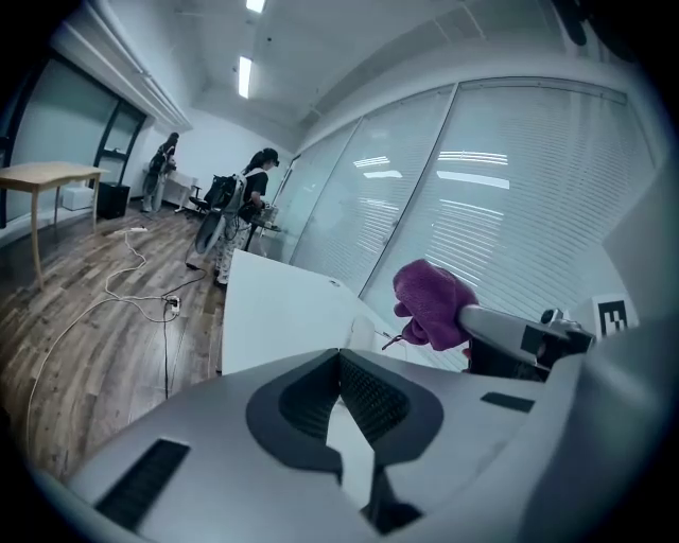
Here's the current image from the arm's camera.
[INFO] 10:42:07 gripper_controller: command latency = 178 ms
What's the z-distance of the spot at pixel (303, 222) from the camera (centimeters)? Roughly 174.5 cm
What distance separates the spot at pixel (313, 261) from the camera (centimeters)? Roughly 133.5 cm
What distance is the cloth @ (434, 302) from the camera at (centimeters)? Roughly 12.9 cm
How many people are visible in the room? Two people
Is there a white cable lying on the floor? Yes, a white cable is lying on the floor.
Give the depth of the spot at pixel (416, 147) relative to the camera. Measure in centimeters. Roughly 78.0 cm
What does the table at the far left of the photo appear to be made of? Light-coloured wood
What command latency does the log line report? The log line reports a command latency of 178 ms.
